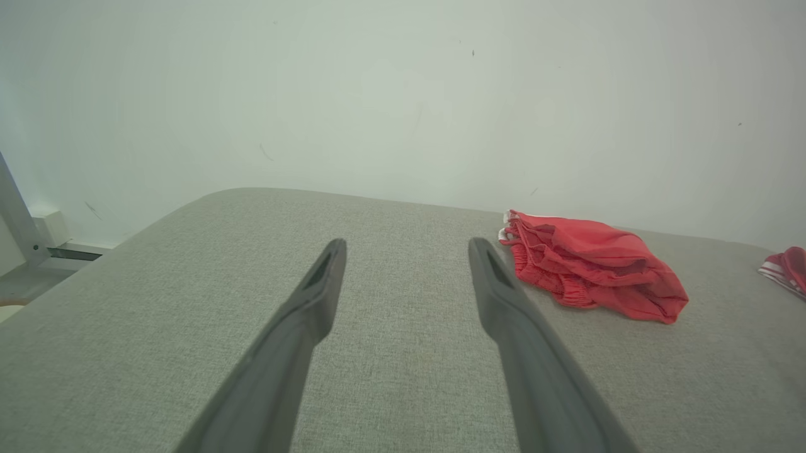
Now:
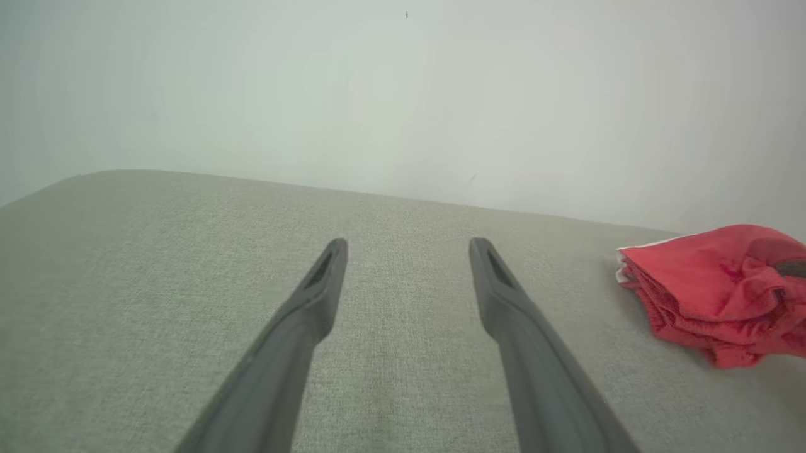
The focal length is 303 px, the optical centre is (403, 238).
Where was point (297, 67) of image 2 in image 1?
[380, 102]
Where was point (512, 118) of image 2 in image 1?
[571, 136]
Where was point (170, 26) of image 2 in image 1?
[284, 75]
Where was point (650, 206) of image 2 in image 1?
[719, 218]
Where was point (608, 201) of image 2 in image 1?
[673, 213]
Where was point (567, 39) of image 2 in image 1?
[622, 63]
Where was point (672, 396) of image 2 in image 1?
[724, 373]
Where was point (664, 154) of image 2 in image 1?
[731, 165]
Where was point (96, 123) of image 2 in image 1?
[222, 152]
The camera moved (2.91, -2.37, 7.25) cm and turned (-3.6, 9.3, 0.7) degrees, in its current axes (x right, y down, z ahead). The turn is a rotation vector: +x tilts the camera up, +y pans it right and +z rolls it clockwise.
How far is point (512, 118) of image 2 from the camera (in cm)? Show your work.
Same point in image 1: (571, 136)
Lens distortion: small
Corrected for the turn = (571, 136) rotated by (3.6, -9.3, -0.7) degrees = (513, 121)
Parallax in y = 121 - 118 = 3 px, too small to triangulate
Depth ≈ 56.5 cm
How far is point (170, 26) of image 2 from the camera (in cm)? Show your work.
Same point in image 1: (284, 75)
Lens distortion: too large to triangulate
Depth ≈ 43.6 cm
